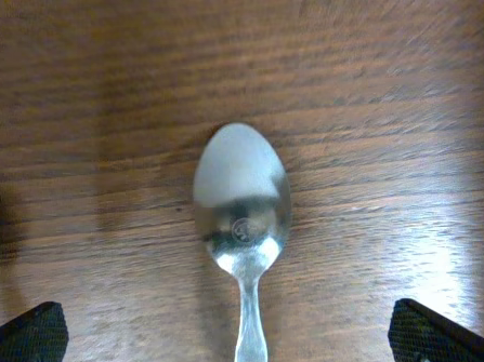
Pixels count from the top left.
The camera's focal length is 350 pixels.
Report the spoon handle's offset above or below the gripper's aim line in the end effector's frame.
28 millimetres down
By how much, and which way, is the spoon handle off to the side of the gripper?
9 millimetres right
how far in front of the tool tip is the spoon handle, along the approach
13 millimetres
